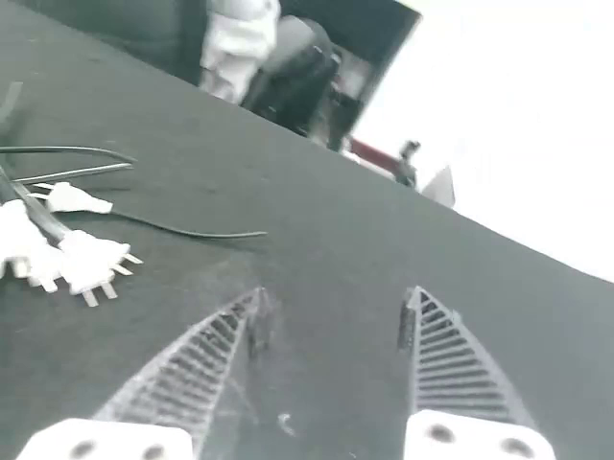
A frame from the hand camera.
Depth estimate for the spot at x=303, y=158, please. I need it in cm.
Approx. 45.9 centimetres
Has the spot at x=290, y=288 got more than 60 centimetres of space between it and the camera? True or false?
False
Determine the distance from the spot at x=160, y=171 to the spot at x=371, y=271. I need it in cm.
Approx. 20.5 centimetres
